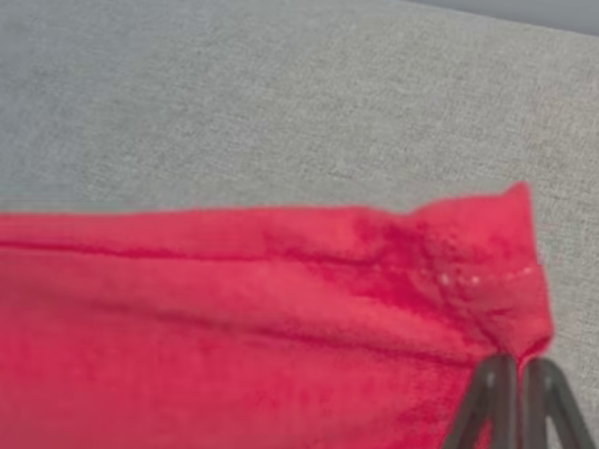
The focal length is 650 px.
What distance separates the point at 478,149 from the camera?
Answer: 27.5 centimetres
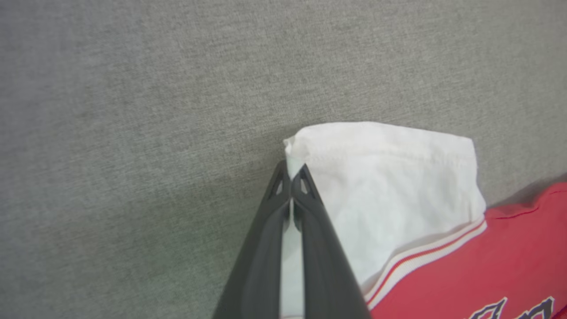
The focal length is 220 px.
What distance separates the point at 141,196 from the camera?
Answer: 9.9 centimetres
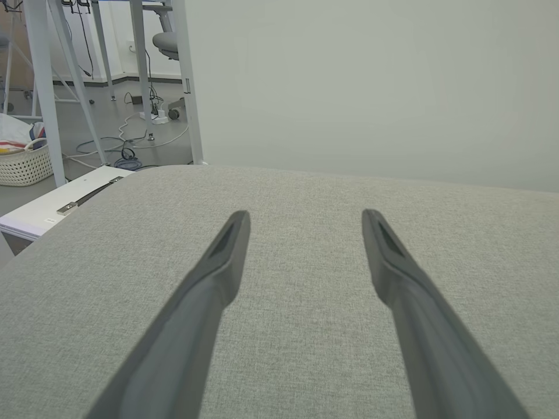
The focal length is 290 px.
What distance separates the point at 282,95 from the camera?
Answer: 64.7 centimetres
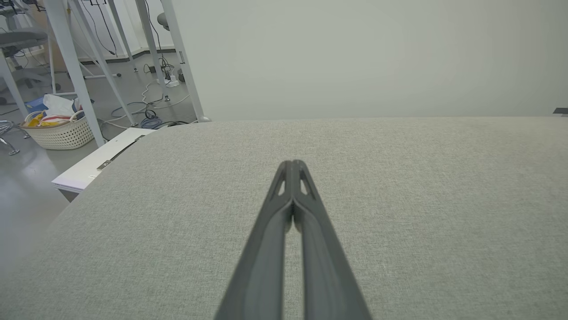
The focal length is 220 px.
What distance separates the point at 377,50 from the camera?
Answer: 56.4 centimetres
